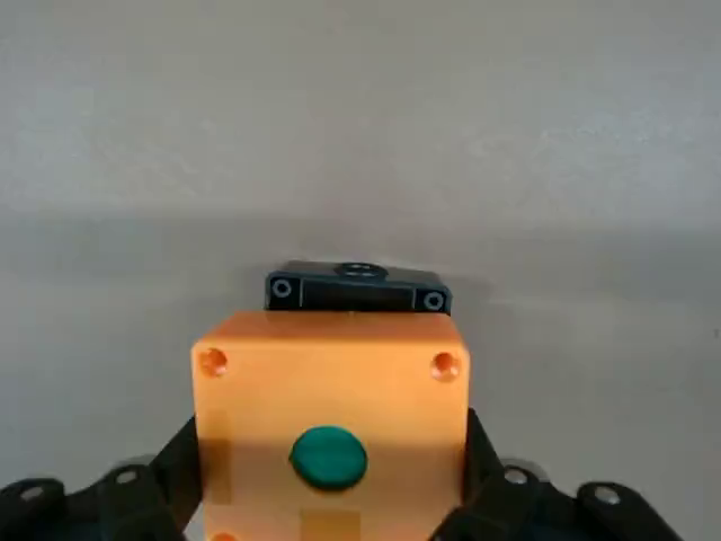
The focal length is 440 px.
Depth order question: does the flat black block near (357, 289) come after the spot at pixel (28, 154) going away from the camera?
no
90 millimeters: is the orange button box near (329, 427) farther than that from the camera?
yes
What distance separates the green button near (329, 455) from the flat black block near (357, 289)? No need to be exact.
Roughly 60 millimeters.
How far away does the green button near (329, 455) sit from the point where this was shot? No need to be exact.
124 millimeters or so.
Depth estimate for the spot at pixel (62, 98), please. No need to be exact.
About 182 millimeters.
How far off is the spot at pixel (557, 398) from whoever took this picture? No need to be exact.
Its depth is about 199 millimeters.
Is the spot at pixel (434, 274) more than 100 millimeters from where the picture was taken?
yes
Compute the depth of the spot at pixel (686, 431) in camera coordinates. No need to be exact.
Approximately 200 millimeters.
